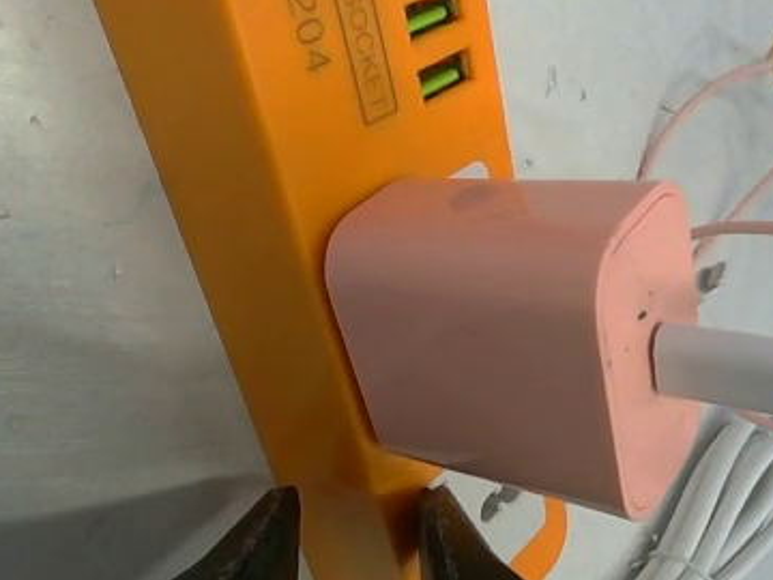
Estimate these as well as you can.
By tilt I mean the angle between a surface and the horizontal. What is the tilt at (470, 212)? 89 deg
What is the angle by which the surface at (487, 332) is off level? 88 deg
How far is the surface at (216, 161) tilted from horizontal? 89 deg
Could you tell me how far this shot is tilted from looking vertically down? 47 deg
